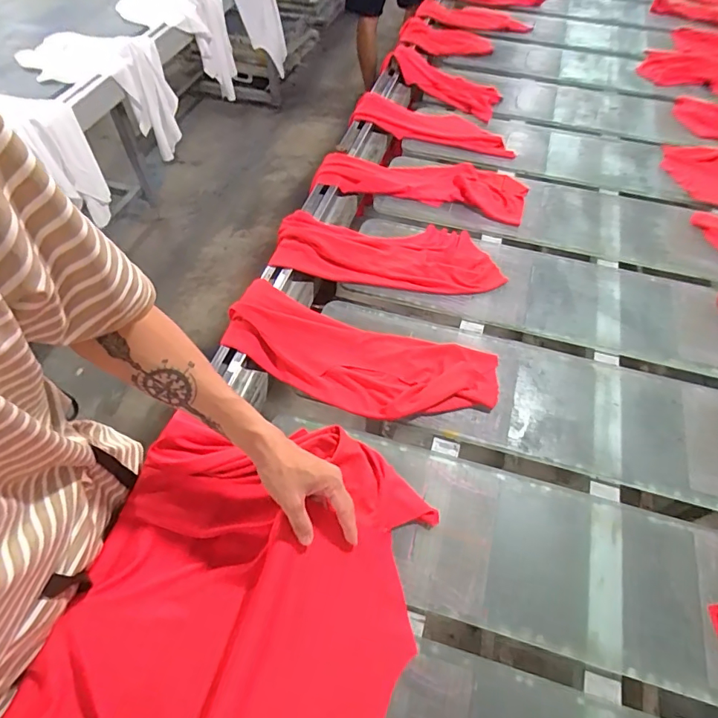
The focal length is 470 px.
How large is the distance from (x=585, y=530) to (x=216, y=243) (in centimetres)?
192.5

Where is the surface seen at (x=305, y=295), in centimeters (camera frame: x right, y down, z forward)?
(-10.0, -11.8, 87.7)

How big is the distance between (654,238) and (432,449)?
2.230ft

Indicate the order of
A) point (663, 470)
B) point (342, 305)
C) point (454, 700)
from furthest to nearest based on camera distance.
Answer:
point (342, 305) → point (663, 470) → point (454, 700)

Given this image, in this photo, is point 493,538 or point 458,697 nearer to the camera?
point 458,697

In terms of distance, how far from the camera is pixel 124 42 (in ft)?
4.550

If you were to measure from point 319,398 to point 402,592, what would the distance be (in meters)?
0.289

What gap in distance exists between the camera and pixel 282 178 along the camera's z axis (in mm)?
2385

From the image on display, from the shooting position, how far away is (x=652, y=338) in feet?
2.624

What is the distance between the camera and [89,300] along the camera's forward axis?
14.99 inches

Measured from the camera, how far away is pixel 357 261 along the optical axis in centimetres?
86.7

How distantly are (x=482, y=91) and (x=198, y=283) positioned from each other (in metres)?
1.248

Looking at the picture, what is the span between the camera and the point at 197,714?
504 millimetres

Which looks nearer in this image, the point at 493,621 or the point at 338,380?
the point at 493,621

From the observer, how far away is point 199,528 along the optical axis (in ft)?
1.957

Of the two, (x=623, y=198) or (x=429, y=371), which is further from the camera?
(x=623, y=198)

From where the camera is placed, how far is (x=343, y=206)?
1.026 meters

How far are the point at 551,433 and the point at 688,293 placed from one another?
436mm

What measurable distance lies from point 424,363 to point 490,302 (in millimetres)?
192

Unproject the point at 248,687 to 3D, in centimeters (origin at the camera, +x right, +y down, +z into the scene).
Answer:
(-12.2, 36.4, 52.3)

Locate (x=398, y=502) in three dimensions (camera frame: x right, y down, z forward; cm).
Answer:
(5.2, 18.7, 61.6)

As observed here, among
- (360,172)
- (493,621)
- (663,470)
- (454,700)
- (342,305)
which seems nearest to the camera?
(454,700)

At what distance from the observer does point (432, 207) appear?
100.8 cm
